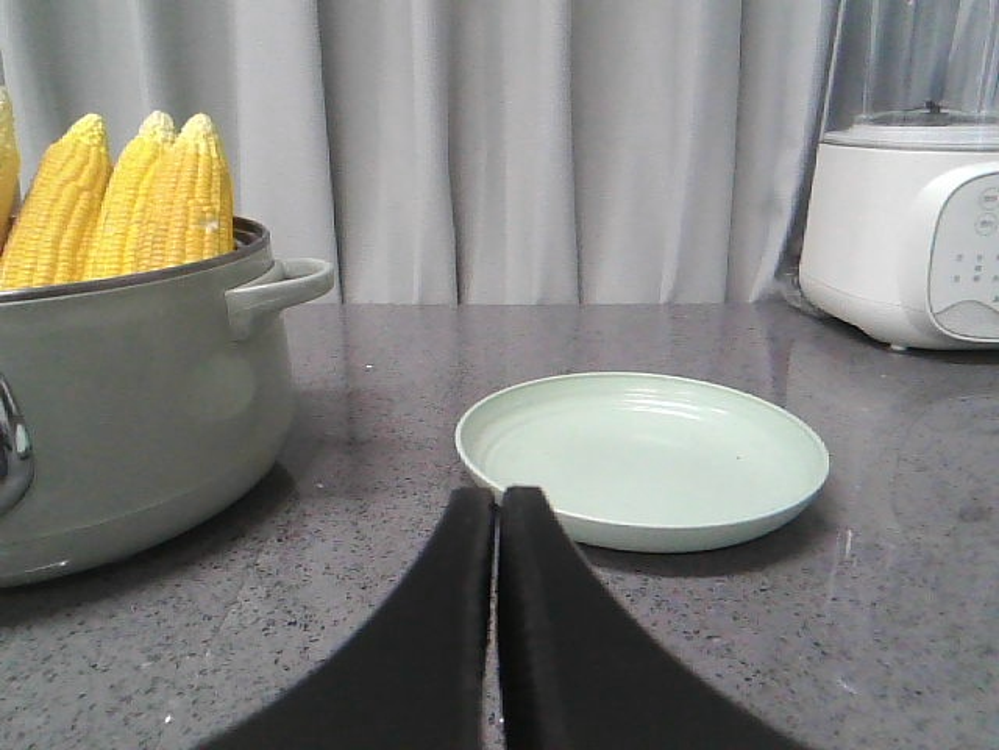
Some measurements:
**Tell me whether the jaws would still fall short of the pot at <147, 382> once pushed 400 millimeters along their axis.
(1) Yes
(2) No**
(2)

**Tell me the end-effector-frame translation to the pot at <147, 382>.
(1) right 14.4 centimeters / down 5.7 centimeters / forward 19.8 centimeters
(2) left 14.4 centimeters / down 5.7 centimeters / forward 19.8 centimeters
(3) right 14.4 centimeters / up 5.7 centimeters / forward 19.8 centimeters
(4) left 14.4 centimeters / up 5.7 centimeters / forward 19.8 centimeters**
(2)

